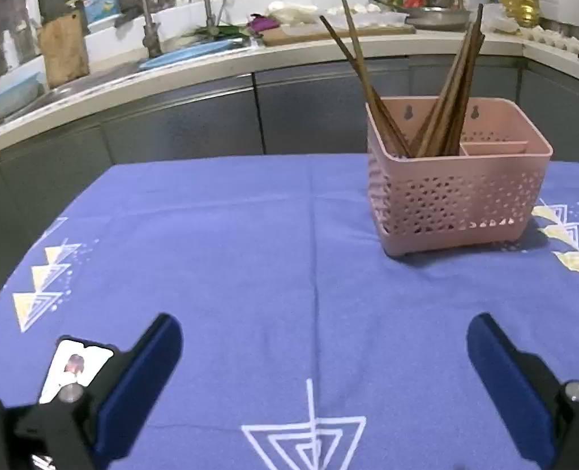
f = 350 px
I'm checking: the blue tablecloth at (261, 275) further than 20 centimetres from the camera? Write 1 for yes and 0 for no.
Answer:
1
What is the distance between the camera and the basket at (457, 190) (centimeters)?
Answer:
26.4
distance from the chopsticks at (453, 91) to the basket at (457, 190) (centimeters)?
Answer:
9.8
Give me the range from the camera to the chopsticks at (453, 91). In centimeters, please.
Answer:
27.7
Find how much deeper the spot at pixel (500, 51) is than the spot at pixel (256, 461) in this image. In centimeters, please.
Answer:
52.3
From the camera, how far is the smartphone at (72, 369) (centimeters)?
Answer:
24.3
